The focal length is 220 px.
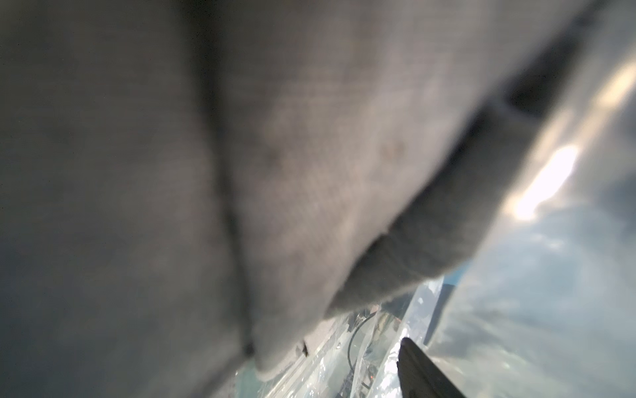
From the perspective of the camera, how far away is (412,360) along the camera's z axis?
79mm

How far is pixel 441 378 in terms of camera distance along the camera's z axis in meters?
0.068

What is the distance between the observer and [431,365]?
2.94 inches
